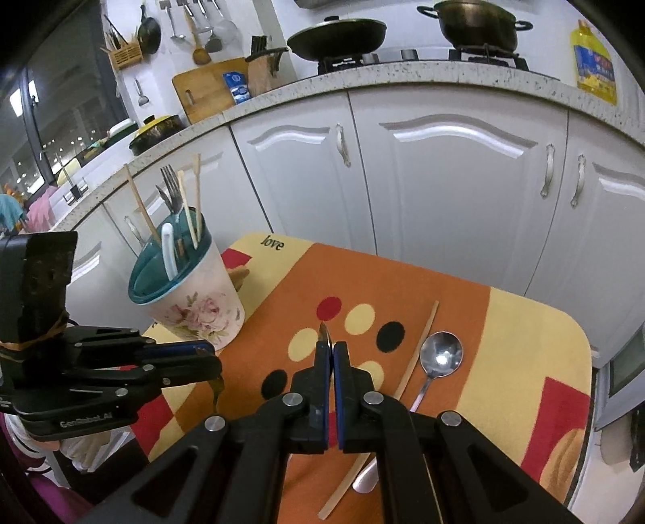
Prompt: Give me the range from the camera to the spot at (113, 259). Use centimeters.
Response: 49.7 centimeters

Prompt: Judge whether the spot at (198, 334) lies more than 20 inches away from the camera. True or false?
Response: false

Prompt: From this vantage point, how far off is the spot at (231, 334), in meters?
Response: 0.284 meters

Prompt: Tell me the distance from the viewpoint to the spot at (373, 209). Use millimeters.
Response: 617 millimeters

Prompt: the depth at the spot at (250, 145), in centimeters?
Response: 67.8 centimeters

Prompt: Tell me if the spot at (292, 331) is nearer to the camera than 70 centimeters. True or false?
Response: true

